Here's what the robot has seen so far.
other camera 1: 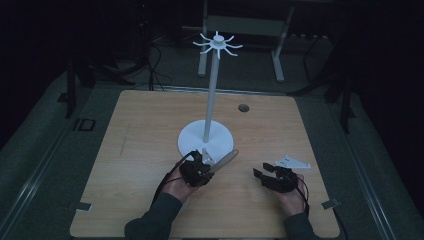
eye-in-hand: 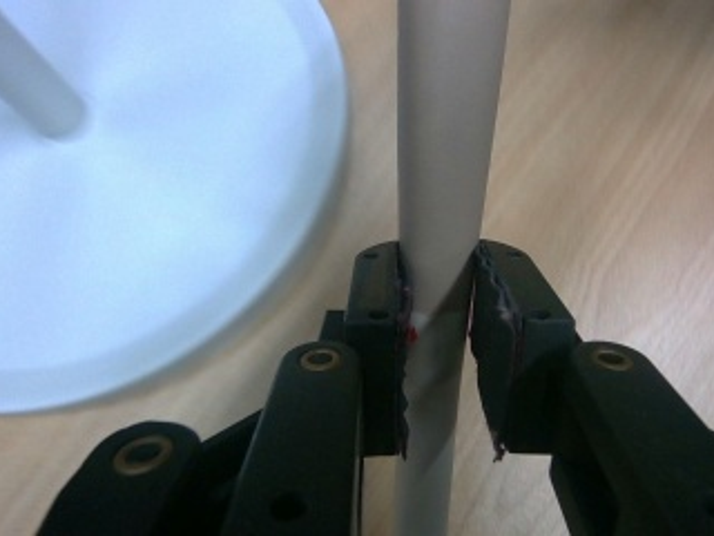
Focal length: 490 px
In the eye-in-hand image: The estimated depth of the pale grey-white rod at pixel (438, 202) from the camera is 8.2 cm.
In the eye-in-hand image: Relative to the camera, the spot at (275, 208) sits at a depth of 16.7 cm.
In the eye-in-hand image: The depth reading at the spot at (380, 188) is 17.6 cm.
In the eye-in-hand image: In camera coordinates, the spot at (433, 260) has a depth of 8.7 cm.
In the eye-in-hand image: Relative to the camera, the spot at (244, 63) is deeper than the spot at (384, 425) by 10.9 cm.
